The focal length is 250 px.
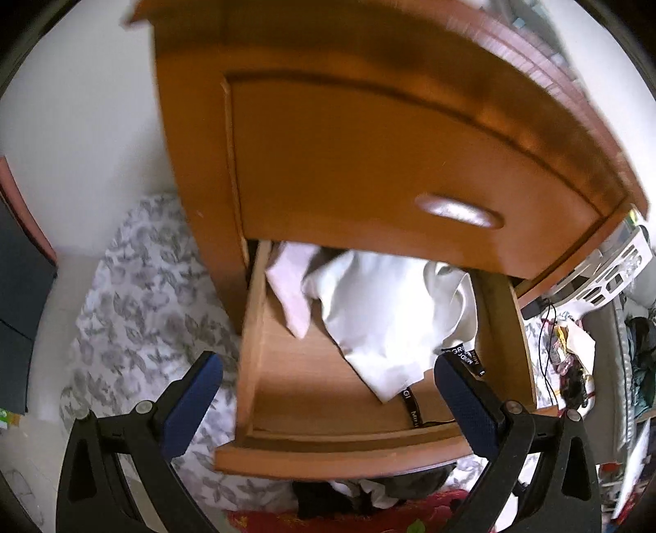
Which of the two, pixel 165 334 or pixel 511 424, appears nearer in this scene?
pixel 511 424

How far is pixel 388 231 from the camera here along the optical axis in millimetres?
216

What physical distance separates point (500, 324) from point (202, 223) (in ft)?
1.35

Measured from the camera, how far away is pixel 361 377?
0.28 m

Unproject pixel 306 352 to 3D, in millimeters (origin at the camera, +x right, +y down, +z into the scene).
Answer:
(-24, 81, 280)

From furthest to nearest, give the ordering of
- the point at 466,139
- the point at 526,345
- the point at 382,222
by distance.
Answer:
the point at 526,345 → the point at 382,222 → the point at 466,139

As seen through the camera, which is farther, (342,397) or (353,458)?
(342,397)

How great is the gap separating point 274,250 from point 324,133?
0.16m

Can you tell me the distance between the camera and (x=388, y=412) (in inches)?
10.19

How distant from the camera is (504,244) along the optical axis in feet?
0.71

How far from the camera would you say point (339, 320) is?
0.27m

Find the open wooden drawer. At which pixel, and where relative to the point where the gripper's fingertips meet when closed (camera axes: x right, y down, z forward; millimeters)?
(345, 455), offset (13, 92, 21)

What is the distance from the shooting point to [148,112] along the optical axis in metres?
0.39

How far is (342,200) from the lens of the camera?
0.612 ft

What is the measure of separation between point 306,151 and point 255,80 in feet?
0.20

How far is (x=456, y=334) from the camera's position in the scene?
278 mm

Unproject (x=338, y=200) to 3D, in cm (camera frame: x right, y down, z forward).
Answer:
(0.9, -6.2, 18.7)

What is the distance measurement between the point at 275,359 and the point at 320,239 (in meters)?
0.14
